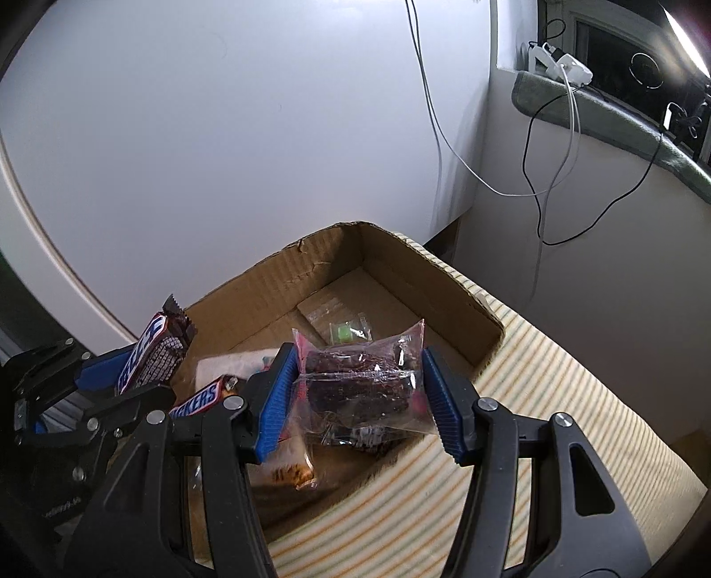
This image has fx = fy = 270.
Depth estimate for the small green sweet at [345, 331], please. Approximately 21.4cm
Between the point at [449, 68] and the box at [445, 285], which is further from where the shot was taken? The point at [449, 68]
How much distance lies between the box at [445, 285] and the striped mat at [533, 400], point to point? Approximately 12.5cm
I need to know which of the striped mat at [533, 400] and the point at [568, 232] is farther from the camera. The point at [568, 232]
